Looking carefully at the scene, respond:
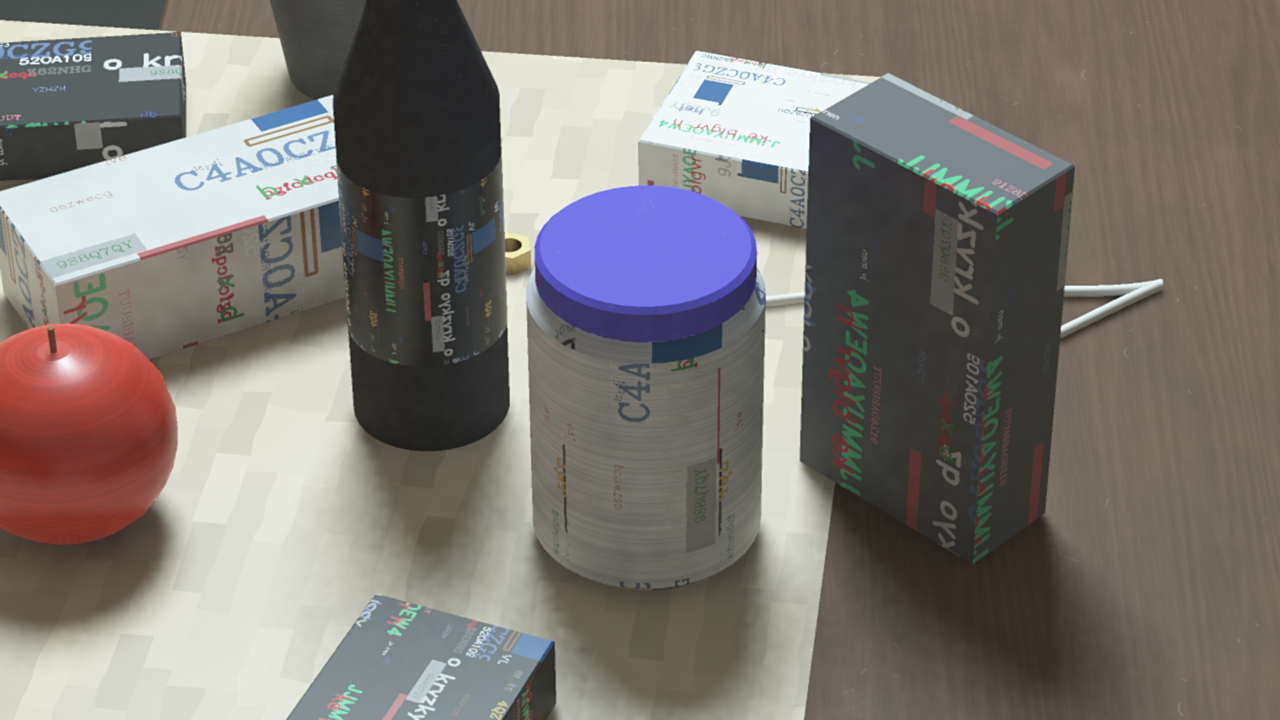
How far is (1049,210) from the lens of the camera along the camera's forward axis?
3.812 ft

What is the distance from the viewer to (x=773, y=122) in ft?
4.635

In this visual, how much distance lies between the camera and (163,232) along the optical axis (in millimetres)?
1316

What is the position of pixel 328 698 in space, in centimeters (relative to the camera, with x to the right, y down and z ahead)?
(-10.3, 11.2, 113.2)

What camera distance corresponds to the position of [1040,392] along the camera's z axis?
1.212m

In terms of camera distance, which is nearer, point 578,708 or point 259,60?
point 578,708

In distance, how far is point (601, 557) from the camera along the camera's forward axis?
1207 mm

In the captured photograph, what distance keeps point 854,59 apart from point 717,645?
0.393 meters

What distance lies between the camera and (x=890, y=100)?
1.194 metres

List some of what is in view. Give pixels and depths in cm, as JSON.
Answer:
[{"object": "jar", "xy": [646, 387], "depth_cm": 115.8}]

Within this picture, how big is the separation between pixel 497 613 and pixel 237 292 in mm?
200

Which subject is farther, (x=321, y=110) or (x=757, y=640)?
(x=321, y=110)

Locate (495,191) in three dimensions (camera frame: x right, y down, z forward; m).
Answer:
(-0.052, -0.061, 1.237)

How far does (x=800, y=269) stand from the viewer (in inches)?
54.26

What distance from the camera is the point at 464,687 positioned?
1.136 m

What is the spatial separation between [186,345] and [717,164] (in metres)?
0.230

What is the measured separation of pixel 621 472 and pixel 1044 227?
0.550 feet
